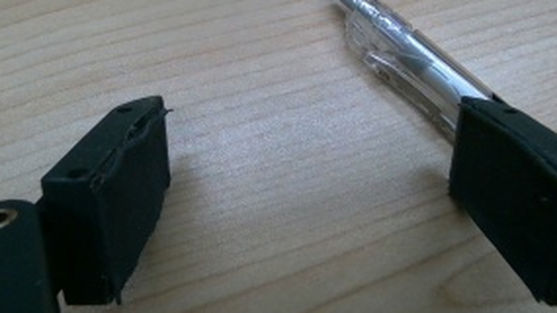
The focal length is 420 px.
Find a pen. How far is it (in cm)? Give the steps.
Pixel: (409, 57)
Opposite edges: (382, 78), (421, 34)
Apparent size = sqrt((421 - 382)^2 + (78 - 34)^2) = 59 px
Actual size ≈ 1.6 cm
Distance = focal length * actual size / apparent size = 420 * 1.6 / 59 = 11.4 cm
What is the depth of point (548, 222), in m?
0.065
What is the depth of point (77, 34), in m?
0.127
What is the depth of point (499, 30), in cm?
12.9
